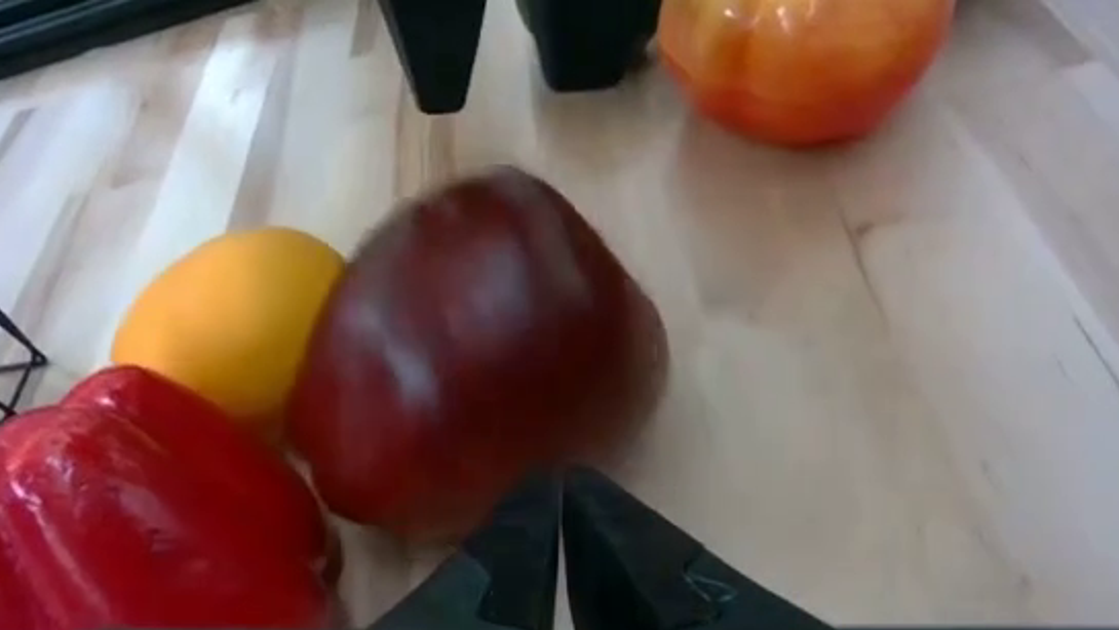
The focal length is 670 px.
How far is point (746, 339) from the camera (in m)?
0.18
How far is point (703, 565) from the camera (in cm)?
7.1
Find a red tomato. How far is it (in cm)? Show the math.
Location: (795, 68)
Edges: (674, 72), (922, 72)
Apparent span = 922 − 674 = 248 px
Real span ≈ 6.9 cm
Distance = focal length × real span / apparent span = 670 × 6.9 / 248 = 18.6 cm
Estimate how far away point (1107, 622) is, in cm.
12.9
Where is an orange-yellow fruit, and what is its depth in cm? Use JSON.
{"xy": [216, 325], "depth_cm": 16.5}
